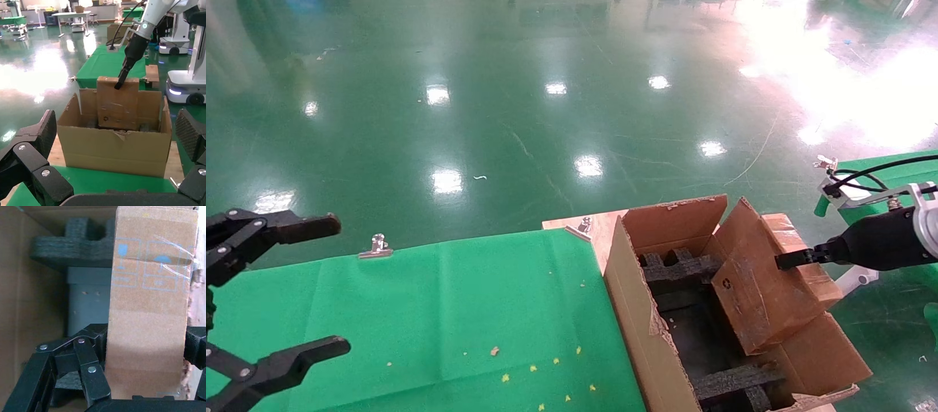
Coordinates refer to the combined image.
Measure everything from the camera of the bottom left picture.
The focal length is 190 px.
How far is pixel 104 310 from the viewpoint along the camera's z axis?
0.463m

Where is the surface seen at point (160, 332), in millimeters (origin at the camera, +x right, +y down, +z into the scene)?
(37, 15, 117)

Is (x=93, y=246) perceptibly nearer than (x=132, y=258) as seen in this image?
No

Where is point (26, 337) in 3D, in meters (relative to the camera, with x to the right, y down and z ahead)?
(-0.154, 0.059, 0.410)

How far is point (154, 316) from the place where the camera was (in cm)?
11.7

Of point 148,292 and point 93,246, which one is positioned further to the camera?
point 93,246

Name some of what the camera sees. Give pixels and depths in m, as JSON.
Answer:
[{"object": "taped box", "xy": [149, 304], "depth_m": 0.117}]

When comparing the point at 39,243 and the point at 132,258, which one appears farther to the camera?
the point at 39,243

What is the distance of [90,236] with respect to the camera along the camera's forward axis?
0.380 metres

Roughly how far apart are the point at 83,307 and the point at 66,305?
0.050 m

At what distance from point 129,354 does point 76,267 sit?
35.8 centimetres

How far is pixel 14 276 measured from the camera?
1.238 feet

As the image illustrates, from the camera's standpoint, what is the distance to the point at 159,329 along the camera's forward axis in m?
0.117

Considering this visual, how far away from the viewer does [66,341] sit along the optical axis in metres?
0.116

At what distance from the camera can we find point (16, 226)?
1.234ft

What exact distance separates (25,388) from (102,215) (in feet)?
1.167

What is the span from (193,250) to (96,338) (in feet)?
0.270

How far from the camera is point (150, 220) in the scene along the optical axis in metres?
0.114
